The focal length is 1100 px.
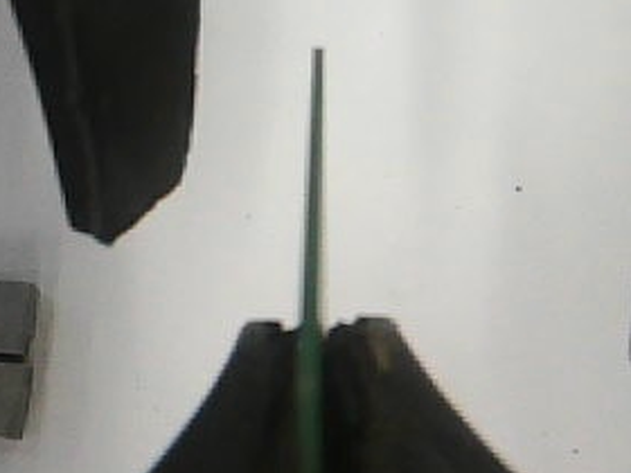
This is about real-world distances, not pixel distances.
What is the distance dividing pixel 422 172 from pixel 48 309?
4.31 inches

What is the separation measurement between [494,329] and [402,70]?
7.8 centimetres

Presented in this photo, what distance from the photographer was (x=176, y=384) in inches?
11.65

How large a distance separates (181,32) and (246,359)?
0.04 metres

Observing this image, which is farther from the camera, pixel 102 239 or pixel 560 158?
pixel 560 158

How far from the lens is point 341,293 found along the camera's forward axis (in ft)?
1.00

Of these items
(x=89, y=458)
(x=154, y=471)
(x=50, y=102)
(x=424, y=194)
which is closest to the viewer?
(x=154, y=471)

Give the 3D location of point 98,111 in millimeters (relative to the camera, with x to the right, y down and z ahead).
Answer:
(-24, -14, 120)

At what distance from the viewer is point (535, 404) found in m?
0.30

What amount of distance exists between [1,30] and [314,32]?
8.9 cm

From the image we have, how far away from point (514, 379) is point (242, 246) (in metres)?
0.08

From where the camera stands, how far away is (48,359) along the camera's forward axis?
0.963 feet

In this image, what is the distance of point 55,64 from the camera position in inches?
4.58

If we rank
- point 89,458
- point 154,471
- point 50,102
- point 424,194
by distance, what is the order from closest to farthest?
point 154,471
point 50,102
point 89,458
point 424,194

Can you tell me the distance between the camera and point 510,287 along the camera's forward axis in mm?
309

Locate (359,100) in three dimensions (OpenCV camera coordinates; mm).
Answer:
(13, -39, 316)

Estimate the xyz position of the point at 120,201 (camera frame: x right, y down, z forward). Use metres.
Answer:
(-0.023, -0.004, 0.130)

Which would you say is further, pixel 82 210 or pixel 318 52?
pixel 318 52

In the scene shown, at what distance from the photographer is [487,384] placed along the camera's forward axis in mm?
304

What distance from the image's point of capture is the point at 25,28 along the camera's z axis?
0.378 feet

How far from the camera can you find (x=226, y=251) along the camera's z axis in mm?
304

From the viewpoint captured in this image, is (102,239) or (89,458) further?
(89,458)

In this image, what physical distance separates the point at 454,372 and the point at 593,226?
58 millimetres
